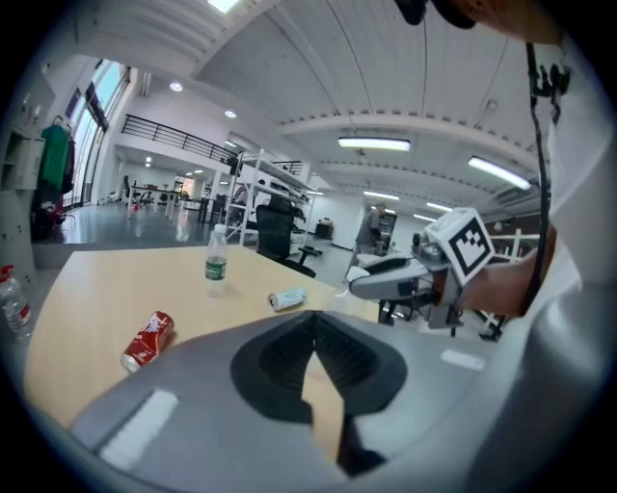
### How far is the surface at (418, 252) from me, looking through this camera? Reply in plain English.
The surface at (418, 252) lies at roughly 0.6 ft from the camera.

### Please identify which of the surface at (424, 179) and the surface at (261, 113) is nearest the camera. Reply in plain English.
Out of the surface at (424, 179) and the surface at (261, 113), closest to the camera is the surface at (261, 113).

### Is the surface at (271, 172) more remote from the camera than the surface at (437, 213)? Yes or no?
no

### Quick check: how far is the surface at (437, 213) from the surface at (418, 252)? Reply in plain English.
Going straight from the surface at (437, 213) to the surface at (418, 252) covers 22.3 ft.

